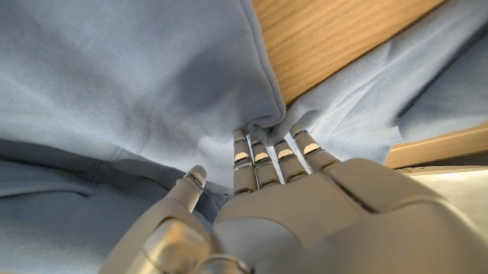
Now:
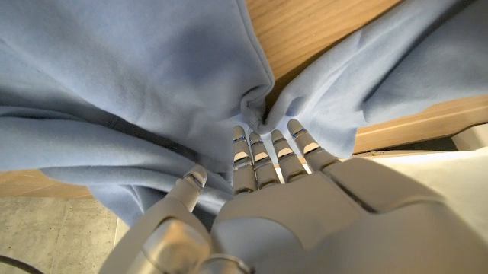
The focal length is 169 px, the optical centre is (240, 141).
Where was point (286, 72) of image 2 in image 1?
[300, 91]
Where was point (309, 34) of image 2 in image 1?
[328, 45]
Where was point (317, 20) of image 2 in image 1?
[337, 29]
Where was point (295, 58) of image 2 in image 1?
[312, 73]
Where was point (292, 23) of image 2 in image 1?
[306, 35]
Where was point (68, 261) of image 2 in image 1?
out of view
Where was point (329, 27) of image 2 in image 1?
[352, 35]
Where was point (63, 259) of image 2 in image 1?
out of view
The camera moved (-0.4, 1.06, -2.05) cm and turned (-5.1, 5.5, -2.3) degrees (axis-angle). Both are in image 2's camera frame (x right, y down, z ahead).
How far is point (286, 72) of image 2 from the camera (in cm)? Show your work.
Match in image 1: (300, 91)
Lens distortion: small, but non-square pixels can throw off triangulation
Depth ≈ 17.0 cm
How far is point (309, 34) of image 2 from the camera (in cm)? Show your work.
Match in image 1: (328, 45)
Lens distortion: small, but non-square pixels can throw off triangulation
Depth ≈ 13.6 cm
